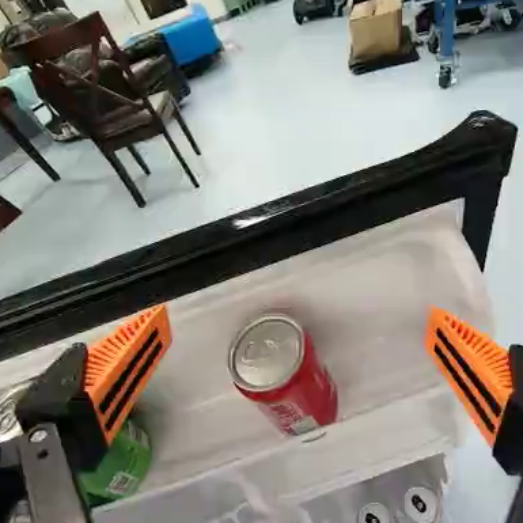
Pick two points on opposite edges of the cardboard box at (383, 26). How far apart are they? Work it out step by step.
Real size ≈ 38.9 cm
Edge pixels: (351, 29), (401, 25)
Size in the image = sqrt((401 - 351)^2 + (29 - 25)^2) = 50 px
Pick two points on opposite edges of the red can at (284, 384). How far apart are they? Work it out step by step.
Real size ≈ 8.9 cm
Edge pixels: (252, 323), (308, 430)
Size in the image = sqrt((308 - 252)^2 + (430 - 323)^2) = 121 px
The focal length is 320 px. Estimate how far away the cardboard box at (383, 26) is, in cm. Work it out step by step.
Depth = focal length * real size / size in the image = 320 * 38.9 / 50 = 249.0 cm
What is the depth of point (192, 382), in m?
0.27
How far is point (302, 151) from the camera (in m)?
1.93
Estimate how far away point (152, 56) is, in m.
2.92
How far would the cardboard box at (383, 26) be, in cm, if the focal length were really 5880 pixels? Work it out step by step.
Depth = focal length * real size / size in the image = 5880 * 38.9 / 50 = 4574.6 cm
